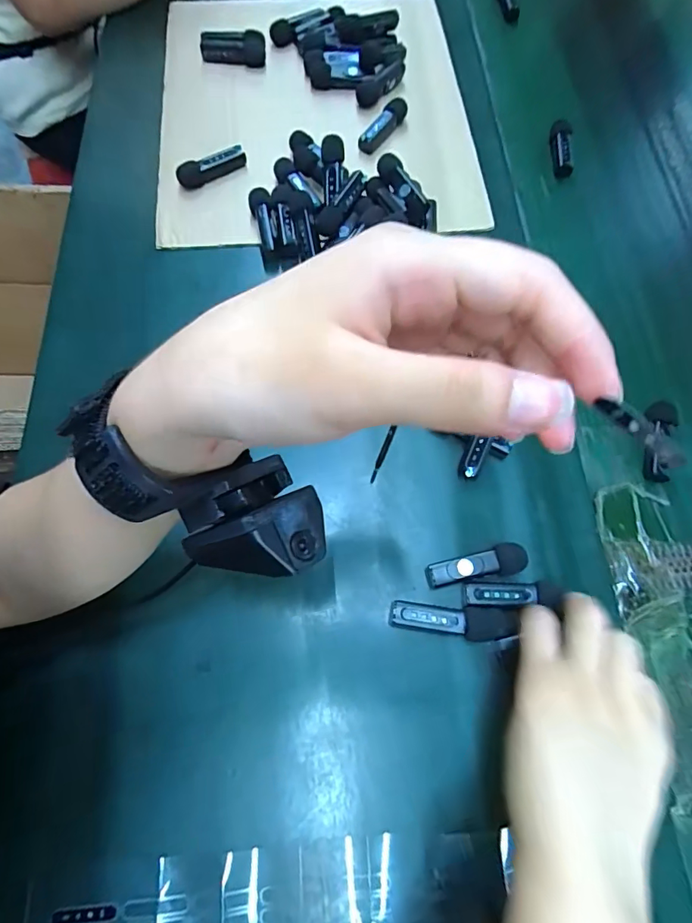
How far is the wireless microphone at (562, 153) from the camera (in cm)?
47.2
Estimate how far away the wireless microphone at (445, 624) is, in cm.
29.4
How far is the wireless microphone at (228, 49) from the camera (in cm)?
47.5
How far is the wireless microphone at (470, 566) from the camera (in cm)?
30.6
